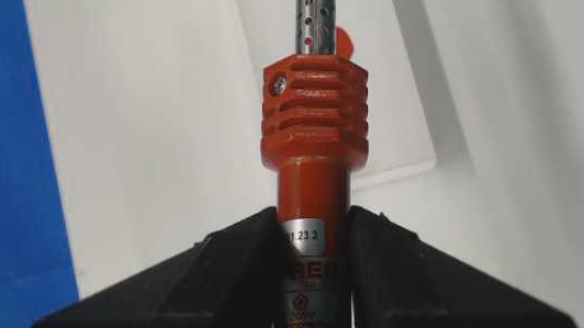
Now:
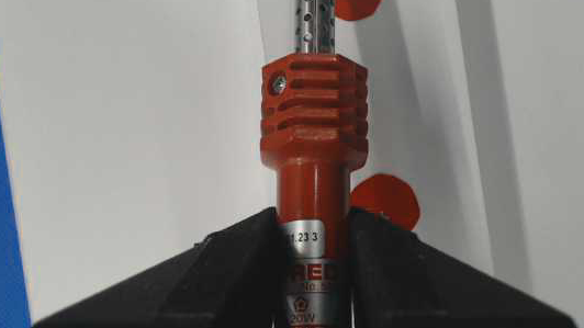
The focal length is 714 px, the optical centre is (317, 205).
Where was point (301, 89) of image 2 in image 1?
moved
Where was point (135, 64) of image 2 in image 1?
[138, 0]
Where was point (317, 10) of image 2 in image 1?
moved
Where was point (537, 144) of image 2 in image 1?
[447, 14]
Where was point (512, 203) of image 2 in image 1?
[433, 58]
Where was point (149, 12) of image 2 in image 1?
out of view
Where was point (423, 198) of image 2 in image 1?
[358, 40]
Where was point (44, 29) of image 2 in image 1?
out of view
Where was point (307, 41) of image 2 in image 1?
moved
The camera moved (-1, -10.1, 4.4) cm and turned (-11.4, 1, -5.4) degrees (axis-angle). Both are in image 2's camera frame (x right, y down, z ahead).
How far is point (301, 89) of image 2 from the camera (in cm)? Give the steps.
In image 1: it moved, so can't triangulate
Depth ≈ 15.4 cm
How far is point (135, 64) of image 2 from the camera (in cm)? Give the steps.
In image 1: (138, 0)
Lens distortion: small
Without the rotation = (138, 0) rotated by (11.4, -1, 5.4) degrees = (138, -185)
Parallax in y = -185 - 64 = -249 px
Pixels from centre = -185 - 205 = -390 px
Depth = (focal length * move down - pixels from centre * move ahead) / parallax = (714 * (-10.1) - (-390) * 4.4) / (-249) = (-7211.4 - (-1716)) / (-249) = -5495.4 / (-249) = 22.1 cm
